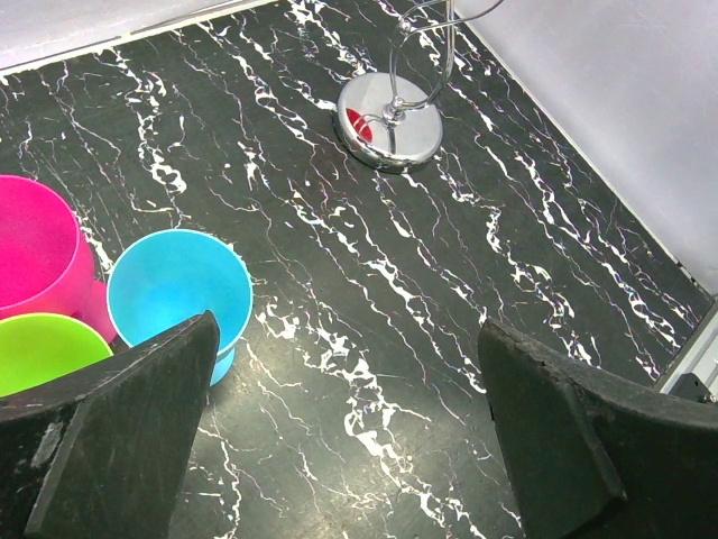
Which is at a greater distance from the camera, pixel 444,113 or pixel 478,456? pixel 444,113
Has pixel 495,263 got more than 1 meter of space between it and the camera? Yes or no? no
how far is it pixel 429,216 to pixel 411,143
In meters, please. Just the number. 0.09
Is pixel 411,143 less than 0.99 meters from the camera? Yes or no? yes
Who's closer to the camera, pixel 436,370 or pixel 429,216? pixel 436,370
How far is pixel 381,201 from where the picture was taken? In meters, please. Just the number. 0.53
